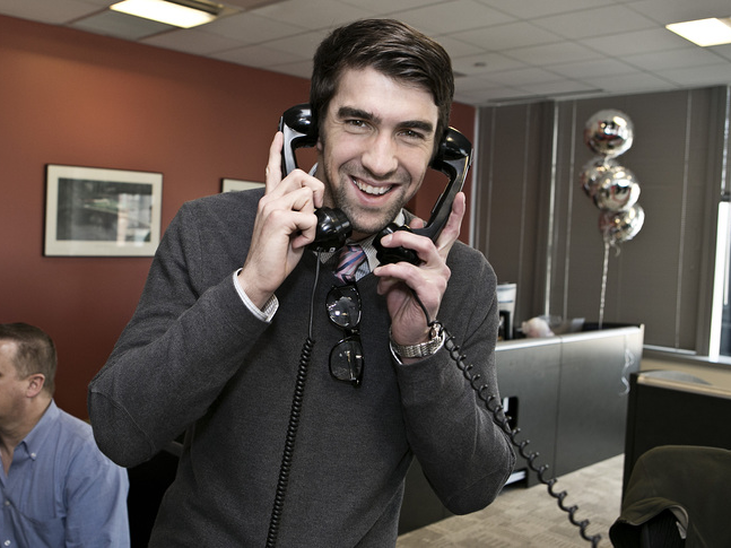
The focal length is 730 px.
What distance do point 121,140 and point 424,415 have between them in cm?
511

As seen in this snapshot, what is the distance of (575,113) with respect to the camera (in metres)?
7.39

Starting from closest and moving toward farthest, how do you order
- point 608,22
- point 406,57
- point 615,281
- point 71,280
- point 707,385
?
point 406,57 → point 707,385 → point 608,22 → point 71,280 → point 615,281

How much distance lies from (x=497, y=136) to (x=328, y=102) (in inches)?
286

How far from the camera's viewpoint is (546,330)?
492 cm

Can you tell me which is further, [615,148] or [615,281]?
[615,281]

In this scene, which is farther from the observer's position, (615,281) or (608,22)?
(615,281)

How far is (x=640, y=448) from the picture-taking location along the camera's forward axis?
3.55 meters

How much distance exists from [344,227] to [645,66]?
18.1ft

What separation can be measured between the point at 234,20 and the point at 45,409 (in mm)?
3269

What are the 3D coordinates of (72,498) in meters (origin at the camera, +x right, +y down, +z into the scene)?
(-0.86, 0.66, 2.14)

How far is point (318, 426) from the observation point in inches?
41.3

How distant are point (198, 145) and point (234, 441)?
5.29 metres

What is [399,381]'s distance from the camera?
3.36ft

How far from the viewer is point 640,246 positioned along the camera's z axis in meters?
6.88

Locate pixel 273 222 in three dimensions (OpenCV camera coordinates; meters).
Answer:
(-0.12, -0.07, 0.93)

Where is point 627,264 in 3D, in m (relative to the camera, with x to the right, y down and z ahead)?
(2.52, -0.09, 6.95)

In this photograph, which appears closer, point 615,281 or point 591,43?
point 591,43

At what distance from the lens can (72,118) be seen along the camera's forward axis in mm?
5325

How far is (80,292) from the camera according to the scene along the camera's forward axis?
5430mm

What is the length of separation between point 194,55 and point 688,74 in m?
4.08

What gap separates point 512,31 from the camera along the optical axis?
491 cm

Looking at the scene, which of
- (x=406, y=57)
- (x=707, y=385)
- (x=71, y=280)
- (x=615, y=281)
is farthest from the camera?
(x=615, y=281)
